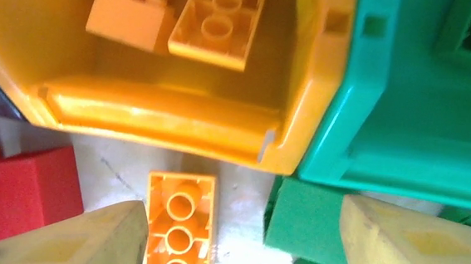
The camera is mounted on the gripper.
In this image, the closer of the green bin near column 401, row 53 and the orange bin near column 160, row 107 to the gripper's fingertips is the orange bin.
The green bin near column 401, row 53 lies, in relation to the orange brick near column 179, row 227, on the right side of it in the image.
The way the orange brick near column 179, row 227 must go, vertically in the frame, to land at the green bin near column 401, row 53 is up.
